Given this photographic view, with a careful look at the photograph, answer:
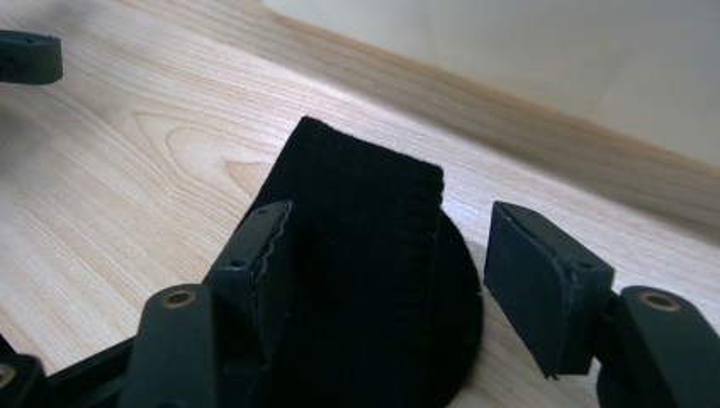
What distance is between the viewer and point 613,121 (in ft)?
0.39

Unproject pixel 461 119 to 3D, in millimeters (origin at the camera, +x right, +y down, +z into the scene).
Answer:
(40, -33, 146)

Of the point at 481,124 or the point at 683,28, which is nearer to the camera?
the point at 683,28

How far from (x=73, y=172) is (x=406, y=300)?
207 mm

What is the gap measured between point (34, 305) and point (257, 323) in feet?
0.61

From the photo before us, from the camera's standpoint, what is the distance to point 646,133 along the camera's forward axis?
11.7cm

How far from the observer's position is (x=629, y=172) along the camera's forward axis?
0.12 m

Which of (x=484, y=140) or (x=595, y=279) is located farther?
(x=484, y=140)

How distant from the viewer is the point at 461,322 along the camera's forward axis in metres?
0.11

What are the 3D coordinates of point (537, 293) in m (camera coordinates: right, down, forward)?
(0.037, 0.019, 0.076)

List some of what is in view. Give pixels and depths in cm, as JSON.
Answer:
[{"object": "cloth", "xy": [365, 255], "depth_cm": 8.6}]

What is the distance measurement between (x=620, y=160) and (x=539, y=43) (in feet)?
0.18

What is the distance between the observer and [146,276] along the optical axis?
0.551 feet

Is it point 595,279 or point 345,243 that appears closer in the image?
point 595,279

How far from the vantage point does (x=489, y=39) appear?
114 mm

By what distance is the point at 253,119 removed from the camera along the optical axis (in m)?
0.17

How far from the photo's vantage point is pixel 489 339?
0.12 m

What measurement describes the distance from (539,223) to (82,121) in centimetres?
24.2
